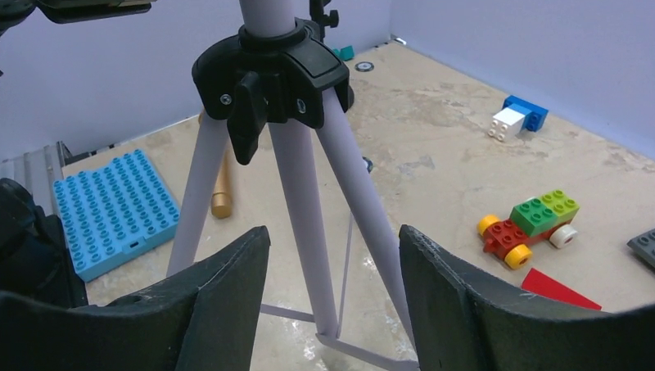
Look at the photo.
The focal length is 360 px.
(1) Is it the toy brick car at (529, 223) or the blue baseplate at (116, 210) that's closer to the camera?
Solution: toy brick car
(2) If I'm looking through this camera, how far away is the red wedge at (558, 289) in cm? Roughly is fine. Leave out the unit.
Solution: 33
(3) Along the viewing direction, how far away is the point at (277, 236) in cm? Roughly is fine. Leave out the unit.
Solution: 44
